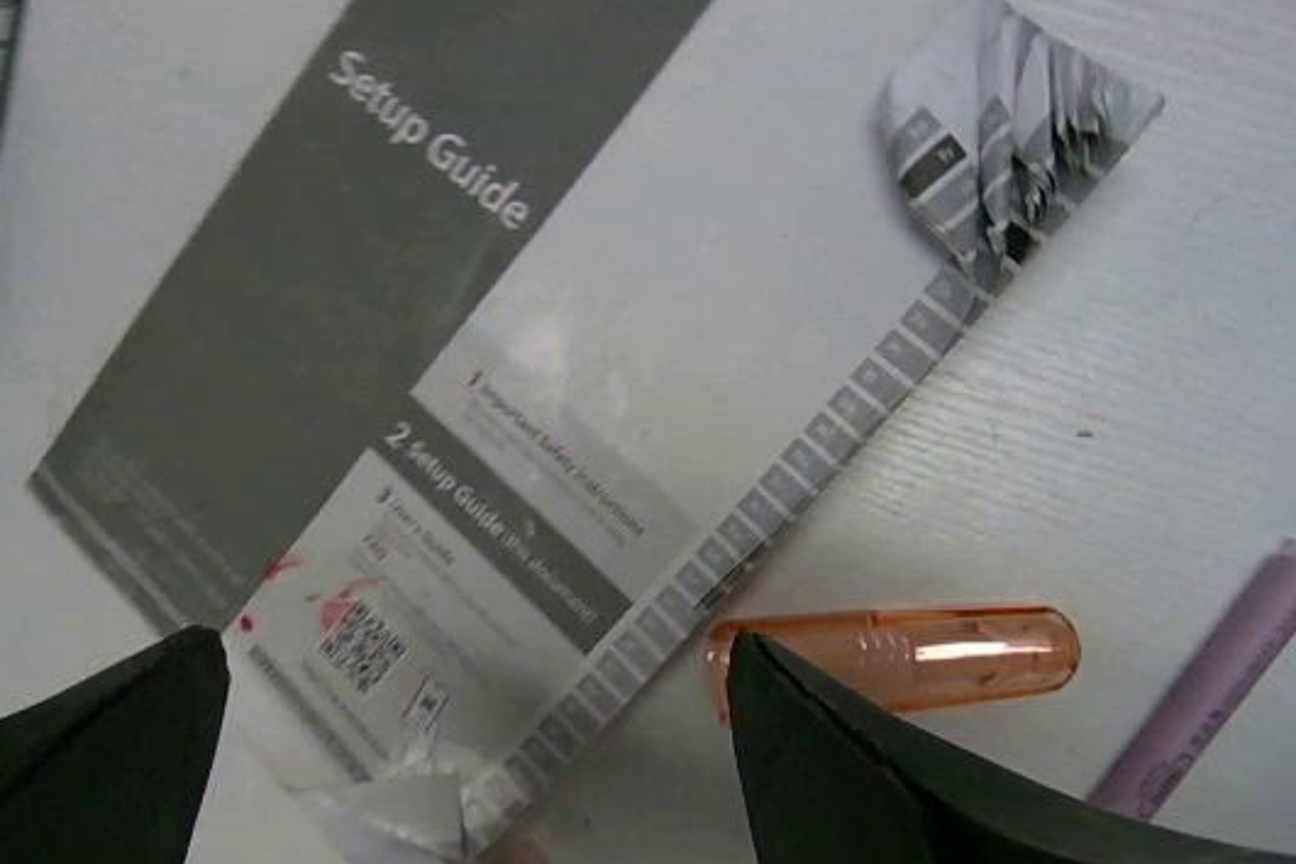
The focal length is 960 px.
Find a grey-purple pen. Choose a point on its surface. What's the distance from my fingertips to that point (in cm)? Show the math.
Where the fingertips would meet: pixel (475, 655), depth ≈ 14.9 cm
Grey-purple pen: pixel (1255, 626), depth ≈ 21.4 cm
Forward = object depth − fingertip depth = 21.4 − 14.9 = 6.5 cm
Right of the fingertips ≈ 17.4 cm
Down from the fingertips ≈ 0.1 cm
Total distance = √(forward² + right² + down²) = √(6.5² + 17.4² + 0.1²) = 18.6 cm
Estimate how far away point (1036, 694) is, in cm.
22.5
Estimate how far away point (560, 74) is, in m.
0.246
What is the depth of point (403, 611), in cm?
26.1
